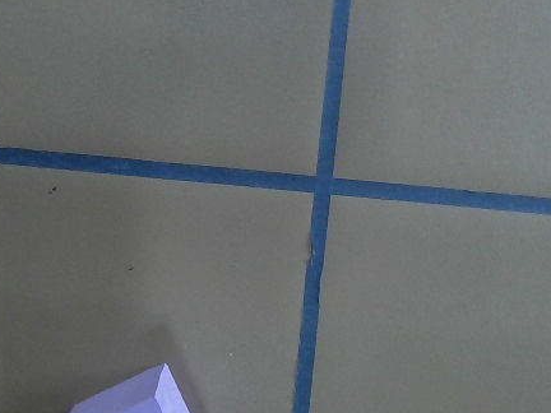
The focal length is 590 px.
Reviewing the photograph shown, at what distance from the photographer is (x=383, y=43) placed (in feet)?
1.165

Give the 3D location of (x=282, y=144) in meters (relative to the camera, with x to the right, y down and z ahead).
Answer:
(0.004, -0.036, 0.350)

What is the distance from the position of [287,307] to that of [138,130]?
0.449 ft

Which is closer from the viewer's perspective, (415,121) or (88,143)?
(88,143)

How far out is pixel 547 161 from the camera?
0.368 metres

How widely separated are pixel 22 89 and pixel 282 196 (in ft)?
0.537

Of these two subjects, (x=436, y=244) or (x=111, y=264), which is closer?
(x=111, y=264)

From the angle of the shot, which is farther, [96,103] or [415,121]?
[415,121]

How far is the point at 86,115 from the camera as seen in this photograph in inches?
13.24

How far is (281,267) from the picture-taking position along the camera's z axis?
1.152 feet

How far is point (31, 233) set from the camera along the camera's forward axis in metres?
0.334

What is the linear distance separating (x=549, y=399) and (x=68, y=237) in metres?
0.306

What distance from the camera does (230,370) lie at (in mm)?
349

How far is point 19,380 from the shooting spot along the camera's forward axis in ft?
1.099

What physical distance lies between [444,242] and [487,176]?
0.047 metres

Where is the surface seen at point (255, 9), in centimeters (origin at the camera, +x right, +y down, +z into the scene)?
(-1.2, -11.5, 34.6)

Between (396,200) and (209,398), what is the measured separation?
0.162 m

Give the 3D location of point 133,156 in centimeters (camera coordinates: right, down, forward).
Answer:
(-8.3, -3.0, 34.0)

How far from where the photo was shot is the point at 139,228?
0.341 m

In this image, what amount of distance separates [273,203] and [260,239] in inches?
0.88

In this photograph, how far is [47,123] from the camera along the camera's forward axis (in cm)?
33.4
